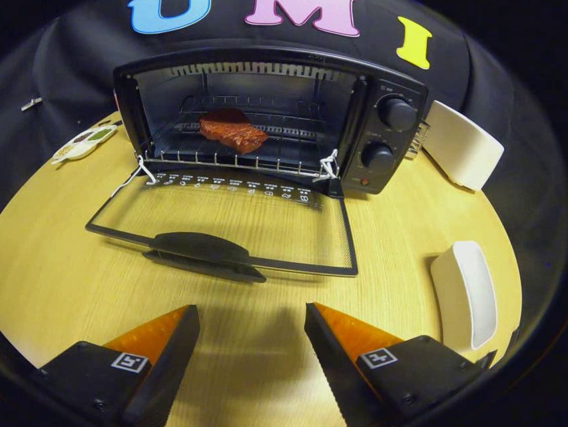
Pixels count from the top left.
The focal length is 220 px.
1. What distance separates the black handle @ (202, 247) from the camera?
About 15.9 centimeters
2. How far apart are the black handle @ (202, 247) and the spot at (288, 237) in real space, point to point?
About 10.2 centimeters
3. How far is the black toaster oven @ (389, 139) from where the picture was taken?
About 20.7 centimeters
4. Which is at less depth: the spot at (193, 154) or the spot at (189, 85)?
The spot at (193, 154)
5. How far do you reckon the spot at (79, 223) is from the black toaster oven @ (389, 139)?
About 41.5 centimeters
6. What distance separates the spot at (91, 127) from the camera?
About 41.1 centimeters
7. Tell me the distance from the viewpoint to the spot at (288, 237).
About 23.5 centimeters
8. the spot at (79, 223) further from lens than the spot at (220, 362)
Yes or no?
Yes
